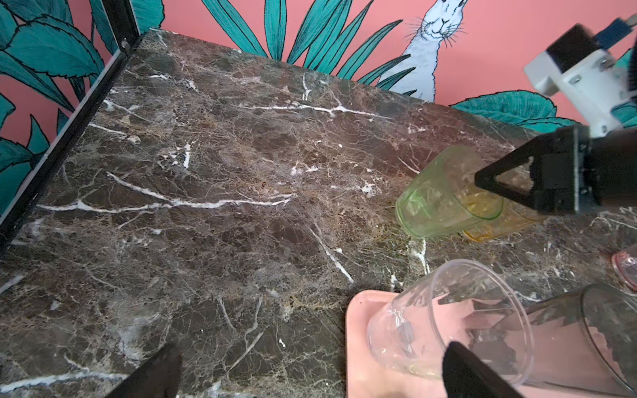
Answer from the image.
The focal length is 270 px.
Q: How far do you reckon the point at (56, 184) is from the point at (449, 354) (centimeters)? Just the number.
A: 41.0
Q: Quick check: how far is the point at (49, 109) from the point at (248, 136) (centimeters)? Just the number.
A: 26.8
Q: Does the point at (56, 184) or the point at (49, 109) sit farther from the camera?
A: point at (49, 109)
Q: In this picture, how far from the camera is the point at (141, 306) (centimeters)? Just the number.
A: 26.4
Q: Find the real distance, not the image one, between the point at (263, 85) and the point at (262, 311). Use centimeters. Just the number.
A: 35.2
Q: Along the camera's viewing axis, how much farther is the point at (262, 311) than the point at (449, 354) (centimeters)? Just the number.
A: 20.0
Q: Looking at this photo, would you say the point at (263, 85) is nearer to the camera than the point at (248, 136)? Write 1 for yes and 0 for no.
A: 0
